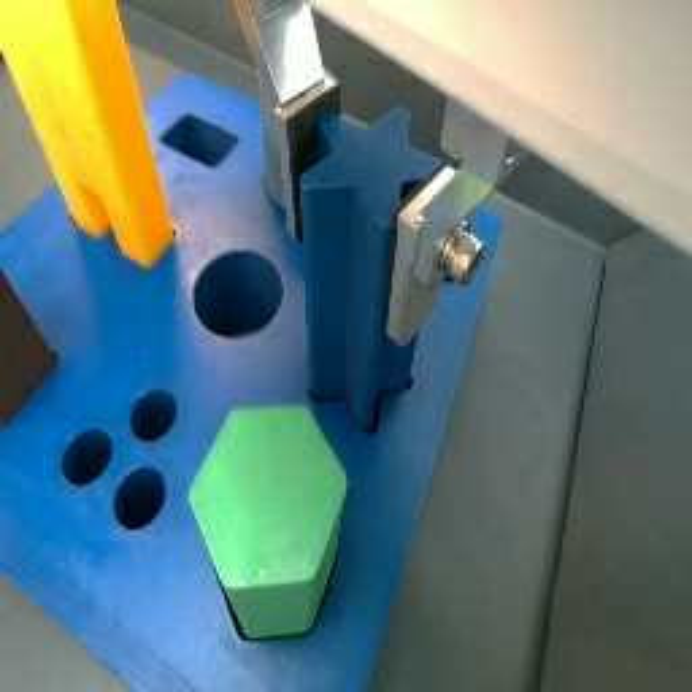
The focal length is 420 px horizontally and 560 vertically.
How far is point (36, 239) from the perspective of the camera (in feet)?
0.695

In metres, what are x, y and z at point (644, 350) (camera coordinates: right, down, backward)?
(0.170, 0.002, -0.232)

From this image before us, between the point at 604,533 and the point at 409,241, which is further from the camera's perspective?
the point at 604,533

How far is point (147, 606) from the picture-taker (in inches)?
5.52

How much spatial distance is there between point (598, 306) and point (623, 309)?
23 millimetres

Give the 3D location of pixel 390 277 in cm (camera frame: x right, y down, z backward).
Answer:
(1.5, -1.5, -12.3)

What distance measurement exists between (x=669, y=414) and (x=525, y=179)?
16.8 centimetres

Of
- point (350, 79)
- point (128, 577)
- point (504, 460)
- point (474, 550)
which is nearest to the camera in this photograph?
point (128, 577)

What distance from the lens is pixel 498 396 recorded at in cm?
24.7

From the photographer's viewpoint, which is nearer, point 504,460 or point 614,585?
point 614,585

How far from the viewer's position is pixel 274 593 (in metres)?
0.104

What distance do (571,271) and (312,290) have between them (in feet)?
0.775

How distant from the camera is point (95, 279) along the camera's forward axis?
203 millimetres

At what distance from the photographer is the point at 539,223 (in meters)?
0.318

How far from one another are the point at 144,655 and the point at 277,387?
0.086 meters

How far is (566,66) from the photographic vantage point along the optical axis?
60 millimetres

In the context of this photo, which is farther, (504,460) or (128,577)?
(504,460)

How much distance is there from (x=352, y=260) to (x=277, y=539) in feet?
0.217

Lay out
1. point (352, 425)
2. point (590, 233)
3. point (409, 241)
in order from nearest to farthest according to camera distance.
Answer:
point (409, 241)
point (352, 425)
point (590, 233)

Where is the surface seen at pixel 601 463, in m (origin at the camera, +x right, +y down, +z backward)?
(0.133, 0.045, -0.211)

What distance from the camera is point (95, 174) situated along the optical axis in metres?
0.181

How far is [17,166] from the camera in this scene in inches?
12.24

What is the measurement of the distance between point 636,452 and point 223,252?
21.7 centimetres
